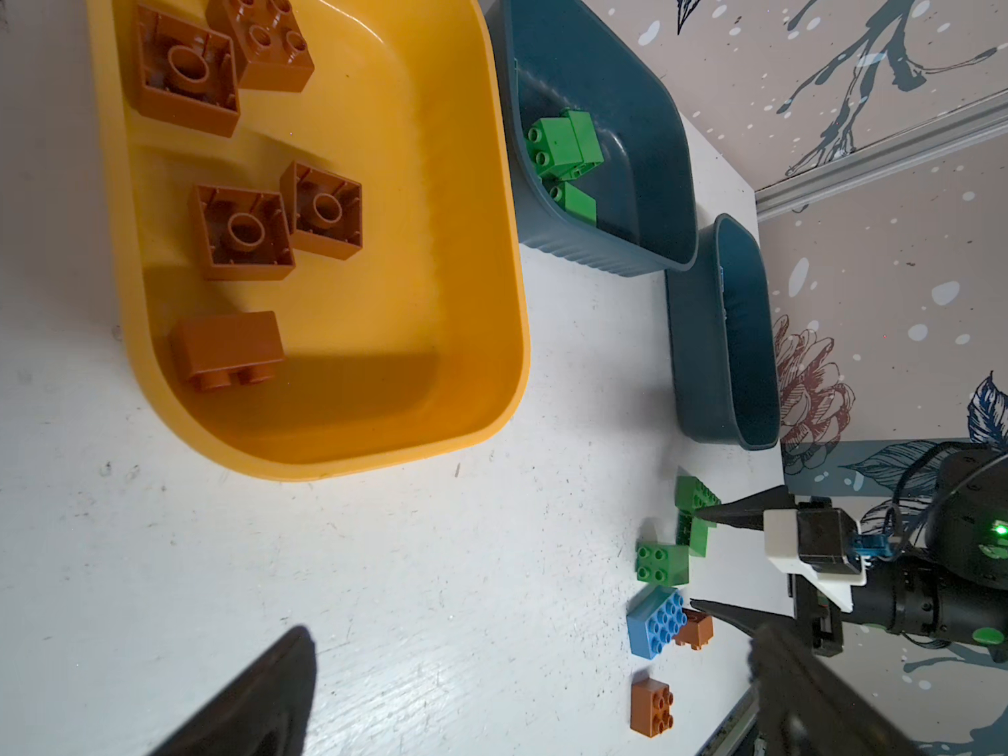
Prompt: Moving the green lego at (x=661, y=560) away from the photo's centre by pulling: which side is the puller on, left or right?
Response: right

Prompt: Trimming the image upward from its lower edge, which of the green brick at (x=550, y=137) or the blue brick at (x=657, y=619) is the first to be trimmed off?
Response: the blue brick

